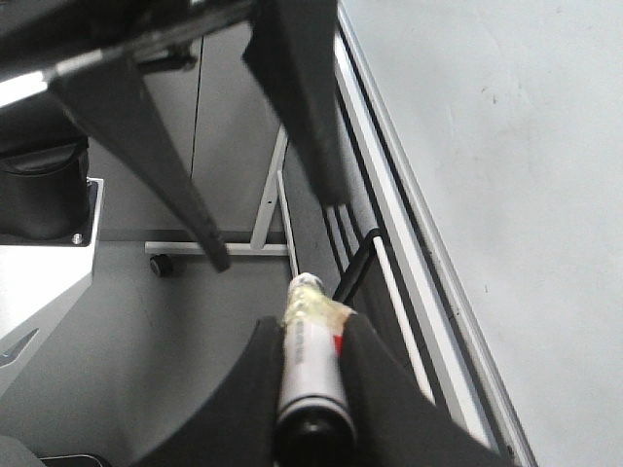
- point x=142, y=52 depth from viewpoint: 15.5 centimetres
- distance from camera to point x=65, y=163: 37.2 centimetres
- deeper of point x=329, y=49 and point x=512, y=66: Point x=512, y=66
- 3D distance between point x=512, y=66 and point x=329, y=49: 23.3 centimetres
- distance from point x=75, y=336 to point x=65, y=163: 84.8 centimetres
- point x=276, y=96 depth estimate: 17.1 centimetres
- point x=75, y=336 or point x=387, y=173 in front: Point x=387, y=173
